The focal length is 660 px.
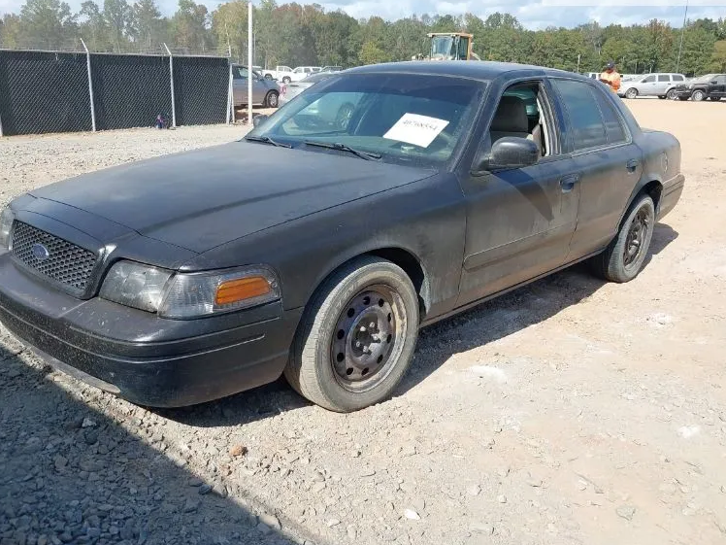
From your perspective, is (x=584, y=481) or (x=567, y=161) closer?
(x=584, y=481)

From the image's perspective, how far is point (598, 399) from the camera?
369 cm

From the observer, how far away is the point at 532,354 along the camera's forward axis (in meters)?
4.25

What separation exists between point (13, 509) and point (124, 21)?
87389mm

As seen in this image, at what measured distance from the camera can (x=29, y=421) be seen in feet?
9.91

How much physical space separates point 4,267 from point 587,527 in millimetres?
2883

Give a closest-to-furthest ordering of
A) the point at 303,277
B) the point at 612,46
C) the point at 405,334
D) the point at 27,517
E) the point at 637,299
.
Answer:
the point at 27,517, the point at 303,277, the point at 405,334, the point at 637,299, the point at 612,46

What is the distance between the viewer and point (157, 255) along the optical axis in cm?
267

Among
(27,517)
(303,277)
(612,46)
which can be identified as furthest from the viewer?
(612,46)

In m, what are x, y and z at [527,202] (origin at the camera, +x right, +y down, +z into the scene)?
(1.01, -0.43, 4.05)

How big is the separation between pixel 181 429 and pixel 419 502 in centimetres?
116

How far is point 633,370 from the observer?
4087 mm

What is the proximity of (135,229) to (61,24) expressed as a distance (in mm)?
56775

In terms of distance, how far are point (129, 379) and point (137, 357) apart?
12cm

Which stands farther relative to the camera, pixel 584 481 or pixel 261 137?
pixel 261 137

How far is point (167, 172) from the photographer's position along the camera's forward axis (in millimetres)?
3578

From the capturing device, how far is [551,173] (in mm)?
4272

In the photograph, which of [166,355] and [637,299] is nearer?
[166,355]

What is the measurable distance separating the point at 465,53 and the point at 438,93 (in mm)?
29642

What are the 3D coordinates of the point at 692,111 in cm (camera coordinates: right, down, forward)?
(1373, -671, 2758)

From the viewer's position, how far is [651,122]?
21626 millimetres

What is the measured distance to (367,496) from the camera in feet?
9.06

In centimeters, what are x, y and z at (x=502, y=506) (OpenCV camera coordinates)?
(58, 97, 276)
